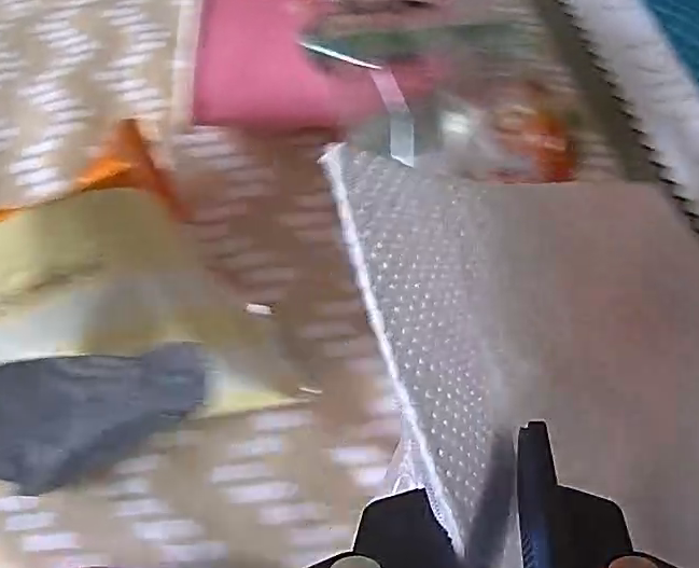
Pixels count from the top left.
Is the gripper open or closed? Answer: Partly open
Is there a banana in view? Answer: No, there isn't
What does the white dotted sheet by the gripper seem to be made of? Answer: Paper or thin fabric
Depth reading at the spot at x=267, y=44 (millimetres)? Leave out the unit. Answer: 193
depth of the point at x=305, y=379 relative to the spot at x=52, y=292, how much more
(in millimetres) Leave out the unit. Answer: 45
